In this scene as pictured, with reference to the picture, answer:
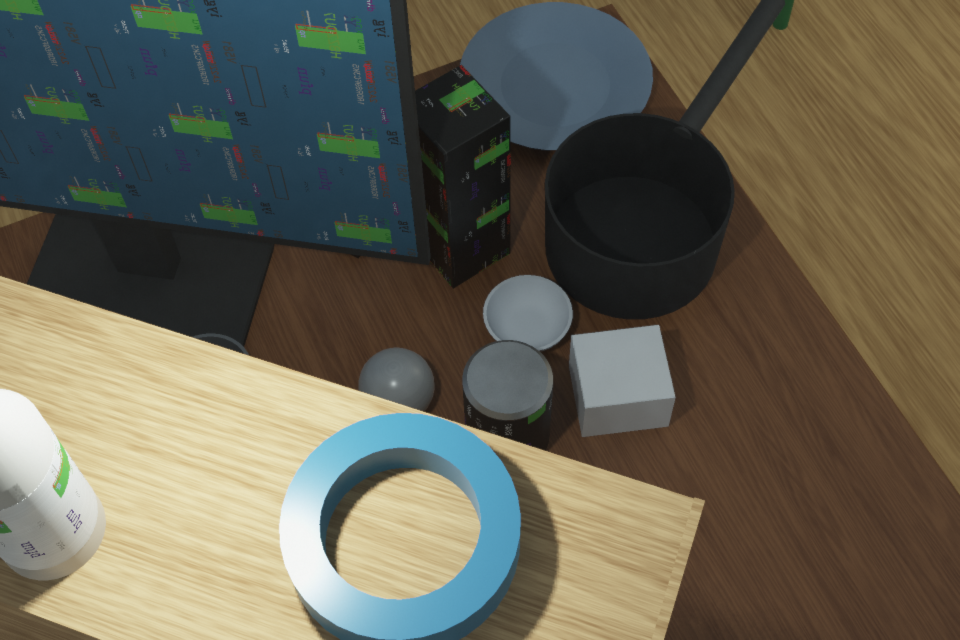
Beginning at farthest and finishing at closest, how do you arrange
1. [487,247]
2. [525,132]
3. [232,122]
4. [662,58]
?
[662,58] > [525,132] > [487,247] > [232,122]

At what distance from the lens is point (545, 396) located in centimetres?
105.3

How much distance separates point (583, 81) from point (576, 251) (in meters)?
0.276

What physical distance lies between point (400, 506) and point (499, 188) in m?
0.551

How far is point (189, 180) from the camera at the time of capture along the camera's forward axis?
106.5cm

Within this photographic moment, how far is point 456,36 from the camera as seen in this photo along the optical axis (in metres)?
2.349

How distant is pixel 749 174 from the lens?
7.154ft

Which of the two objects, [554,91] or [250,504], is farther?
[554,91]

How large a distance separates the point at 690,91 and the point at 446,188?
4.182 ft

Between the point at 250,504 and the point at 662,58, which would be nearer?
the point at 250,504

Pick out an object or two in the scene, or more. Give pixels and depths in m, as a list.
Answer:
- box (621, 380): 1.116 m
- can (509, 392): 1.053 m

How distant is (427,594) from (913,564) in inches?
24.81

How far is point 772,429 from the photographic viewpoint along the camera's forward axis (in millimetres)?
1154

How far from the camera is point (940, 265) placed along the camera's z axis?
2.082 metres

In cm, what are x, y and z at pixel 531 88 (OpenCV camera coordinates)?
(5.3, -23.9, 135.1)

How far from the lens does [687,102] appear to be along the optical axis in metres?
2.261

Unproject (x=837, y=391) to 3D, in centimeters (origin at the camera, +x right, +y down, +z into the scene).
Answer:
(32.0, 6.4, 117.1)

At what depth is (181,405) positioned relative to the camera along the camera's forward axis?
674 millimetres
